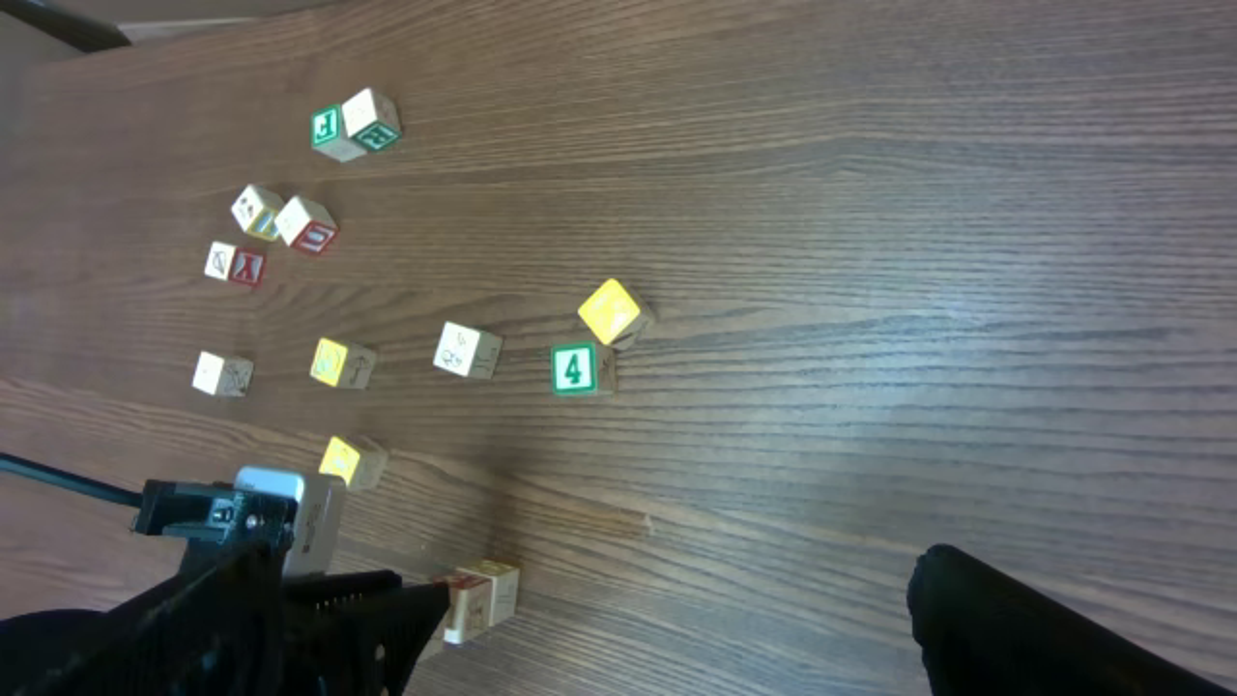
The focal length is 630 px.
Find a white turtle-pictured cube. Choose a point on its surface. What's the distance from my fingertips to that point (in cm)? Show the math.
Where the fingertips would meet: at (611, 575), depth ≈ 9.5 cm
White turtle-pictured cube: at (466, 356), depth ≈ 41.0 cm
Ahead = object depth - fingertip depth = 41.0 - 9.5 = 31.5 cm
Right of the fingertips ≈ -9.5 cm
Down from the fingertips ≈ -2.7 cm
Straight-line distance = sqrt(ahead^2 + right^2 + down^2) = sqrt(31.5^2 + (-9.5)^2 + (-2.7)^2) = 33.0 cm
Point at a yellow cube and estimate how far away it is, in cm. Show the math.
Location: (354, 461)
Edges: (327, 448), (380, 475)
Apparent span = sqrt((380 - 327)^2 + (475 - 448)^2) = 59 px
Actual span ≈ 4.2 cm
Depth = focal length * actual span / apparent span = 630 * 4.2 / 59 = 44.8 cm
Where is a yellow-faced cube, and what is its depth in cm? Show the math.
Location: (615, 316)
Edges: (596, 335), (634, 296)
Apparent span = sqrt((634 - 596)^2 + (335 - 296)^2) = 54 px
Actual span ≈ 3.2 cm
Depth = focal length * actual span / apparent span = 630 * 3.2 / 54 = 37.3 cm
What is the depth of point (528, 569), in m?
0.41
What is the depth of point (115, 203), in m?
0.65
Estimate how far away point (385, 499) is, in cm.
45.9
